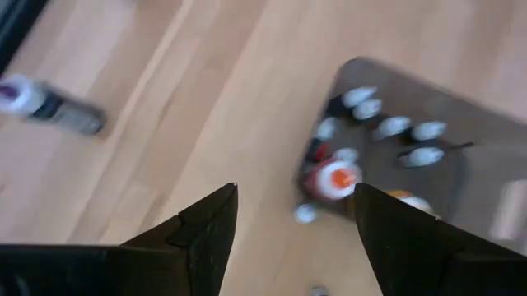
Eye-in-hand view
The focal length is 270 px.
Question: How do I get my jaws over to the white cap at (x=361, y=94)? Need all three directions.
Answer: 8.5 cm right, 1.8 cm up, 17.5 cm forward.

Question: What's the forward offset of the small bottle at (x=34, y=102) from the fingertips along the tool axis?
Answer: 12.1 cm.

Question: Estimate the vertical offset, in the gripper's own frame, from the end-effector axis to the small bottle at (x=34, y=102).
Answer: 1.9 cm up.

